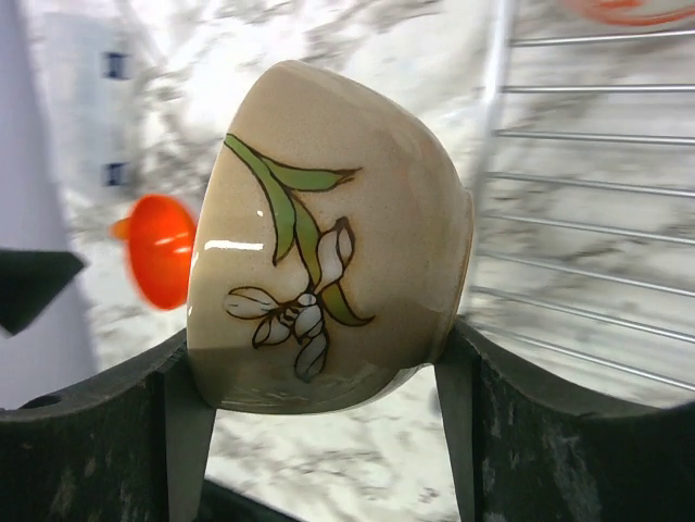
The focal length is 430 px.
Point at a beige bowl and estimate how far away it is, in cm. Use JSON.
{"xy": [331, 250], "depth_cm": 9.5}
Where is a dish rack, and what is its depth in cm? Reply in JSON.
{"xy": [501, 46], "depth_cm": 27.1}
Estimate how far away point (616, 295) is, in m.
0.26
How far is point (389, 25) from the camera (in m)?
0.31
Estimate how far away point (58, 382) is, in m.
0.69
